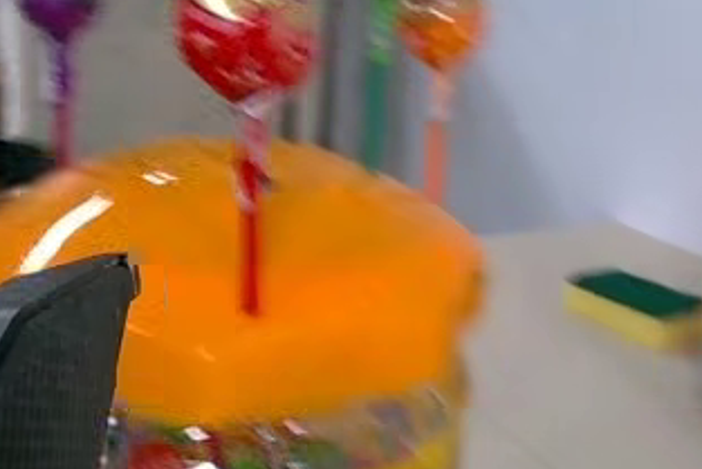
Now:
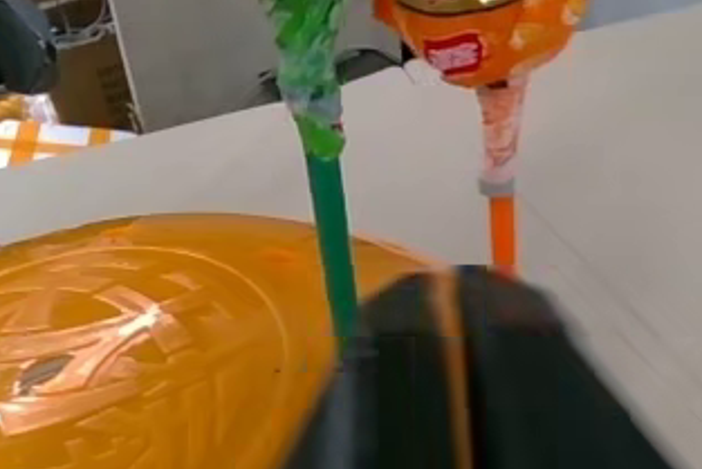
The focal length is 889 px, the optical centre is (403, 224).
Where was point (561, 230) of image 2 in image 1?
hidden
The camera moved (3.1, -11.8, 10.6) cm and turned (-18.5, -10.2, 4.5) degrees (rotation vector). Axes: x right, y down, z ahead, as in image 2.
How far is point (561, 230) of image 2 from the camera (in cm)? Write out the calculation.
Same point in image 1: hidden, so can't triangulate
Depth by eye: about 51.0 cm
